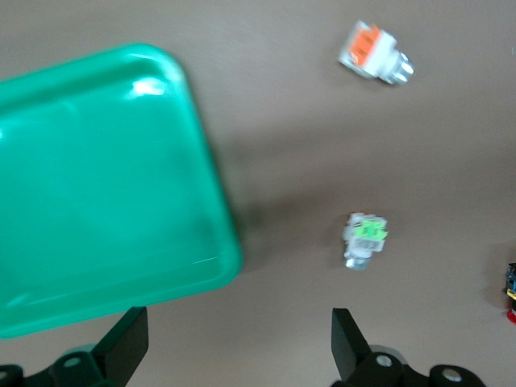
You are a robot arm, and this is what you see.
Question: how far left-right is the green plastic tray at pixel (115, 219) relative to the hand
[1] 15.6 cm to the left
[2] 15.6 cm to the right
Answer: 1

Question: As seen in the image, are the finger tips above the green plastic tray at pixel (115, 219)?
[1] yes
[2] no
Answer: 2

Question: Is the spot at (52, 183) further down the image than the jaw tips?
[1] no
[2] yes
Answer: 1

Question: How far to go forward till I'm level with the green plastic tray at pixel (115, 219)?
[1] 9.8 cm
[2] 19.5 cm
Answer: 2

